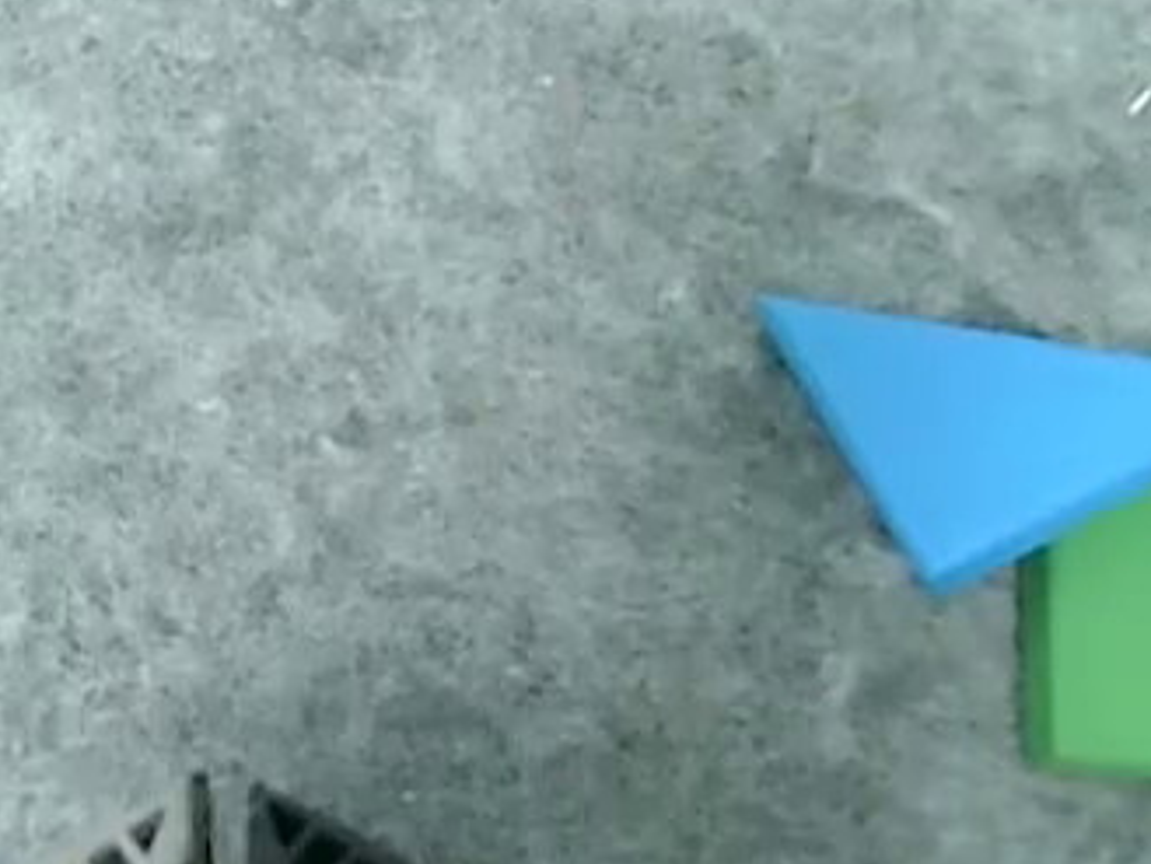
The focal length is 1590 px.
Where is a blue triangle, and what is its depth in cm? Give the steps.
Pixel: (998, 432)
Edge pixels: (998, 564), (1035, 336)
Apparent size = √((1035 - 998)² + (564 - 336)²) = 231 px
Actual size ≈ 2.0 cm
Depth = focal length × actual size / apparent size = 1590 × 2.0 / 231 = 13.8 cm
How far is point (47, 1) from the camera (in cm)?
16.0
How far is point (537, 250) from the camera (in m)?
0.154
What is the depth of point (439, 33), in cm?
15.9
